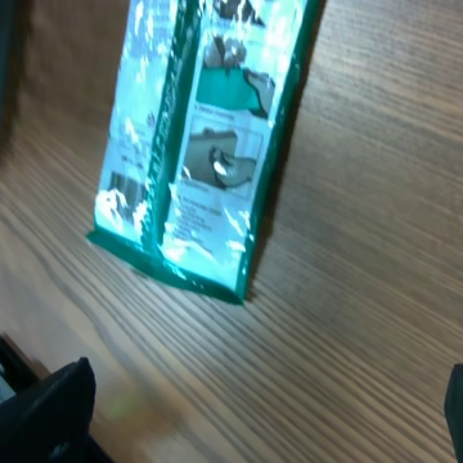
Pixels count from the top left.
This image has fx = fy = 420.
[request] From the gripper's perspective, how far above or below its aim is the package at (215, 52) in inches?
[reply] 2.6 up
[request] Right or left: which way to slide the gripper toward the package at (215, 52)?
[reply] left
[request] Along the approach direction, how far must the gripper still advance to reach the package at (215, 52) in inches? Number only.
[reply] 7.4
